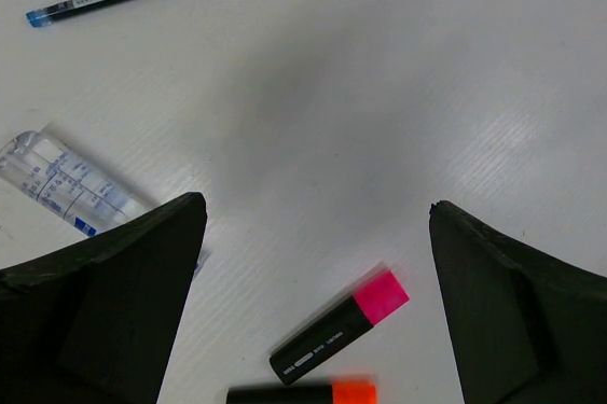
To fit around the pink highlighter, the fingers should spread 1.0 inches.
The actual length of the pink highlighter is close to 4.1 inches.
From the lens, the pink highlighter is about 11.6 inches away.
